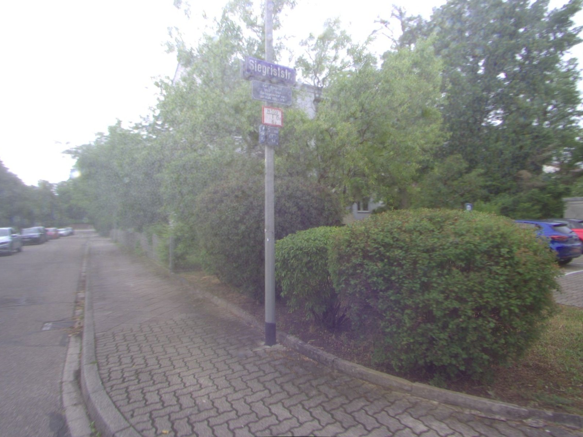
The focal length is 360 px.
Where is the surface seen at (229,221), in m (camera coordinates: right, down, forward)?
(-0.88, 0.05, 5.03)

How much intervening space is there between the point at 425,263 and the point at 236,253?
3.03 m

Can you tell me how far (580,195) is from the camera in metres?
24.1

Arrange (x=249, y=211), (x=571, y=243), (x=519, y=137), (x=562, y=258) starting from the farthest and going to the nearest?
(x=519, y=137) → (x=571, y=243) → (x=249, y=211) → (x=562, y=258)

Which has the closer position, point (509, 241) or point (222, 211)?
point (509, 241)

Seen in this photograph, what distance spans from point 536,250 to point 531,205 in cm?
1933

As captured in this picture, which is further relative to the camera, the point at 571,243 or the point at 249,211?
the point at 571,243

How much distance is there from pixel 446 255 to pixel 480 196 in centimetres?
2125

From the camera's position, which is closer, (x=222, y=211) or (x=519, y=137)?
(x=222, y=211)

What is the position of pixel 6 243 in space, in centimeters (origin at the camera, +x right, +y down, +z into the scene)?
(-1462, 124, 1843)

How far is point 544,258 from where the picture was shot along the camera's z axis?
8.88 ft

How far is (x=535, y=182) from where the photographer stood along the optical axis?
62.9 ft

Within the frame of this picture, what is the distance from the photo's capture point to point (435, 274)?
2.69 meters

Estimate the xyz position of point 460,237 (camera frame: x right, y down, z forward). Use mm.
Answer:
(1337, 148, 2825)

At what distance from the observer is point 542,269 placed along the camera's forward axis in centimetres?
260

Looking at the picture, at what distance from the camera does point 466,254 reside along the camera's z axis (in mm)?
2641

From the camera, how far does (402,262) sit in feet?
9.34

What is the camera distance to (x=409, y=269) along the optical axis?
2771 mm

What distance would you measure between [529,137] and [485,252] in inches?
1044

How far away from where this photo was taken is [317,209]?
5528 mm

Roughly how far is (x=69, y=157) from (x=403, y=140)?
17.9 m

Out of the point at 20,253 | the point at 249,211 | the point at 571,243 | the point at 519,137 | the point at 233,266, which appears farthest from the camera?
the point at 519,137

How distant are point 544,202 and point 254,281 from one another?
67.7 feet
